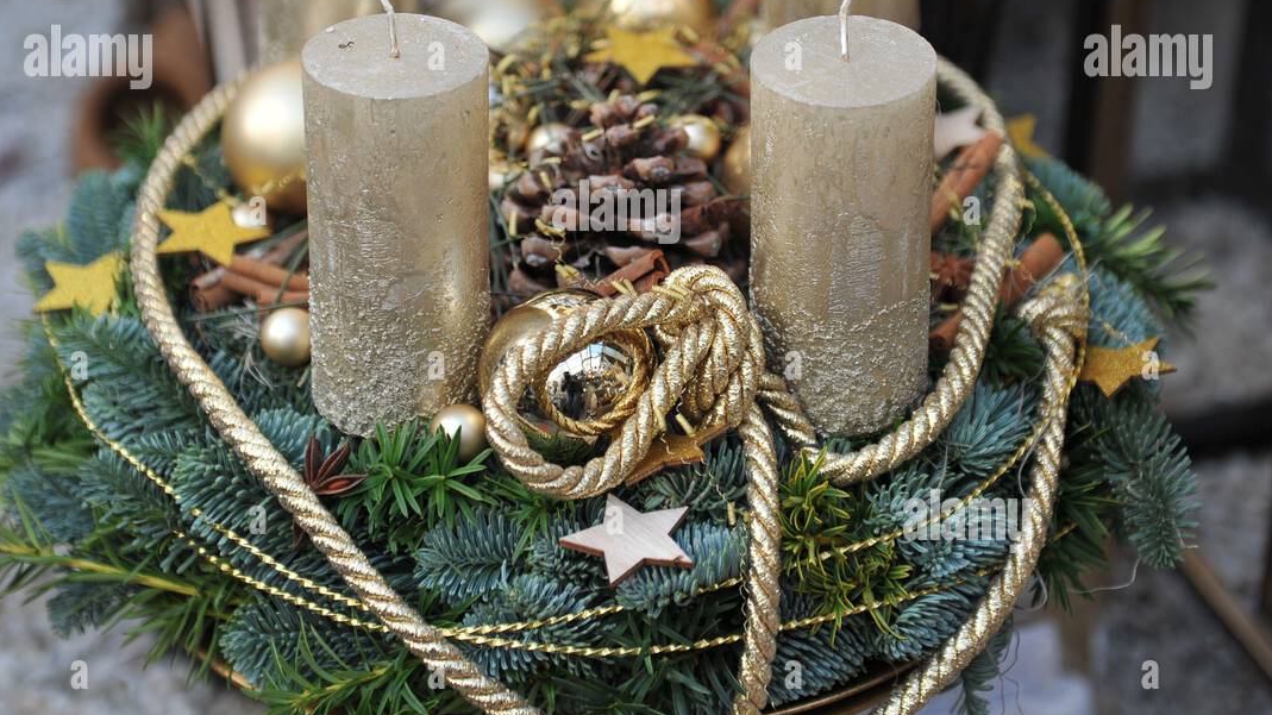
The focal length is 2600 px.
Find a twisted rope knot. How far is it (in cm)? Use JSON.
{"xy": [677, 386], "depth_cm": 90.0}
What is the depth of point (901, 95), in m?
0.884
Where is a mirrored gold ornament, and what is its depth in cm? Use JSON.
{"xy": [575, 376], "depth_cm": 92.1}
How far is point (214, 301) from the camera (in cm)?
99.2
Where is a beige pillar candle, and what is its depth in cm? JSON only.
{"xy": [395, 215], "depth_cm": 89.7}
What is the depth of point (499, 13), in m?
1.107
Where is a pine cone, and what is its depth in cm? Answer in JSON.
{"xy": [616, 202], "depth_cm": 96.6}
